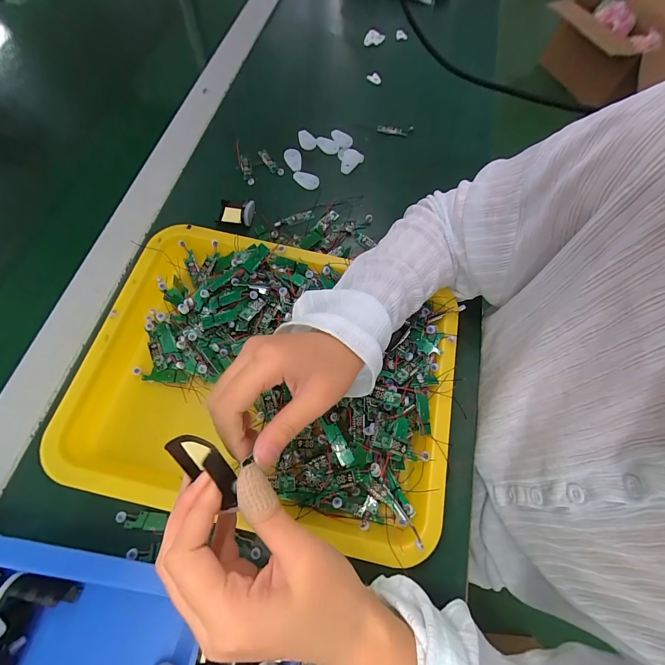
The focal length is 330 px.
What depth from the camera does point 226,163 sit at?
0.427m

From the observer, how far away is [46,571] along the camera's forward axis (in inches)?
8.99

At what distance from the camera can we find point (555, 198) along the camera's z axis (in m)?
0.211

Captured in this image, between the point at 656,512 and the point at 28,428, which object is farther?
the point at 28,428

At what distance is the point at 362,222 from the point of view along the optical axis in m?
0.409

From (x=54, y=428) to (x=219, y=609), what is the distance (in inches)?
9.17

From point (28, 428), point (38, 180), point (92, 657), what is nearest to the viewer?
point (92, 657)

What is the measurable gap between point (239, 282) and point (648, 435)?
33.0cm

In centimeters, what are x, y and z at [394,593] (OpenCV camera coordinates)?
(4.0, 16.9, 21.1)

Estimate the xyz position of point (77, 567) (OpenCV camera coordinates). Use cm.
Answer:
(-17.9, 16.5, 23.0)

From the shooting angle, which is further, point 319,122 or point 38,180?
point 38,180

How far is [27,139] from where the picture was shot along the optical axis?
1.247 meters

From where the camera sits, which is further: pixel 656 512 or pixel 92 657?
pixel 92 657

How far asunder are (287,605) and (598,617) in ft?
0.697

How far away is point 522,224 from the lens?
237 millimetres

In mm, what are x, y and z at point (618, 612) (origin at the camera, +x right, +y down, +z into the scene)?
(180, 176, 206)

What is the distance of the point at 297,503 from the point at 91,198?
1.854 meters

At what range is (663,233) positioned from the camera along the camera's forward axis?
166 millimetres

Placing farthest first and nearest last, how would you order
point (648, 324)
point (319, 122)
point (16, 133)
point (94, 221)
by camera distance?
point (94, 221)
point (16, 133)
point (319, 122)
point (648, 324)

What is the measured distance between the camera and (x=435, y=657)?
168mm

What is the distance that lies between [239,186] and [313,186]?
98mm

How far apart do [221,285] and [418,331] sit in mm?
205

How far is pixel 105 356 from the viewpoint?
305 millimetres
